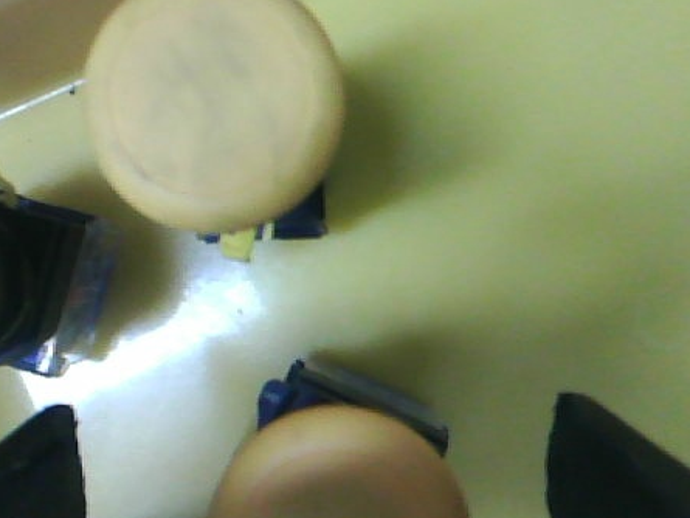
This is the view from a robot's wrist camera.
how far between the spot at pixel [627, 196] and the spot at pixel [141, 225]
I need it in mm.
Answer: Roughly 118 mm
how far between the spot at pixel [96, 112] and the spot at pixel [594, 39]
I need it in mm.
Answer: Roughly 126 mm
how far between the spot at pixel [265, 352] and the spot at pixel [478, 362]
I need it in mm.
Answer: Roughly 51 mm
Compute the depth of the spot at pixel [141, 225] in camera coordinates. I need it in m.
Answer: Roughly 0.187 m
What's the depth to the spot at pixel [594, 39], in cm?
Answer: Roughly 18.7 cm
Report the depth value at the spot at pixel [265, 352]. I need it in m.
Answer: Roughly 0.186 m
